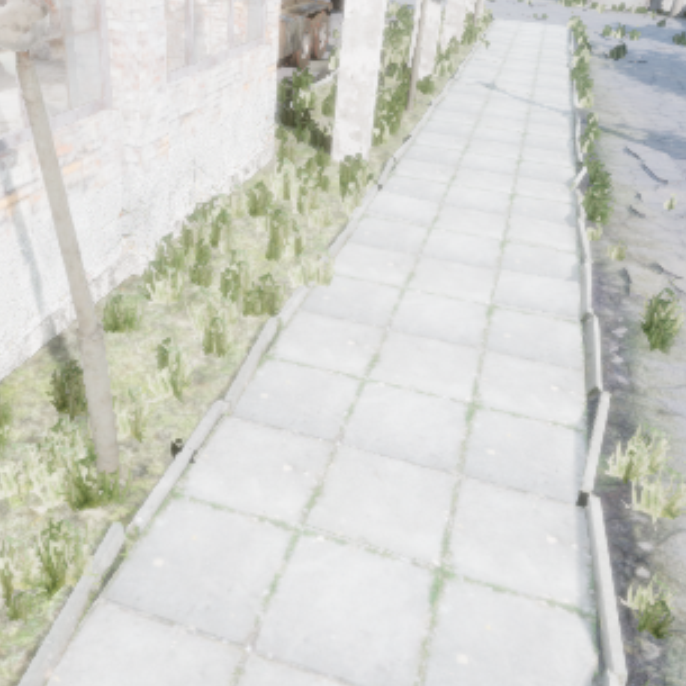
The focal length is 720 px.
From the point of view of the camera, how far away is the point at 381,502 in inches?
214

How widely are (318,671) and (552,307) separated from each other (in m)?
5.31

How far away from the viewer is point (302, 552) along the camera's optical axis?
497cm

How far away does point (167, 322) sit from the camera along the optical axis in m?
7.31

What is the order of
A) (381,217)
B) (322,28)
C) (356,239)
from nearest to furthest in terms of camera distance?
(356,239) → (381,217) → (322,28)

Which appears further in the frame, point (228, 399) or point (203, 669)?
point (228, 399)

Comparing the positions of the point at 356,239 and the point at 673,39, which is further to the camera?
the point at 673,39

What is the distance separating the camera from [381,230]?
389 inches

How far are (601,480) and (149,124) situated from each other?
549 cm

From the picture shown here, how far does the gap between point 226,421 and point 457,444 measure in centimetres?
195

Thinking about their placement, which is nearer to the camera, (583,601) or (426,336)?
(583,601)

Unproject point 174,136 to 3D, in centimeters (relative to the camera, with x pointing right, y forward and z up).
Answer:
(-203, 838, 248)

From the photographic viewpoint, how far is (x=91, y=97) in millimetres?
7167

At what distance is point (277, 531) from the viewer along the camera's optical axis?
509 cm

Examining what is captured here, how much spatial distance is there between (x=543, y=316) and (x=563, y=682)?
15.0 feet

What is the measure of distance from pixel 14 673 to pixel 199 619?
1.06m

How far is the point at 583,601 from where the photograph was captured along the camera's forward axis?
16.0 ft

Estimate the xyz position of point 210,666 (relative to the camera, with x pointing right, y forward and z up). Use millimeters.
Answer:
(-775, 4180, -1850)

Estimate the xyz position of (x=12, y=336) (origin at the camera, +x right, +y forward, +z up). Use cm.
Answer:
(-295, 623, 7)

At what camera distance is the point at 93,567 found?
14.7ft

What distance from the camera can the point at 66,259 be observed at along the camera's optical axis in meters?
4.16

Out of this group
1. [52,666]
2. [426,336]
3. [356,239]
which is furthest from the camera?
[356,239]

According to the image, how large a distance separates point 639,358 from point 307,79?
464 inches
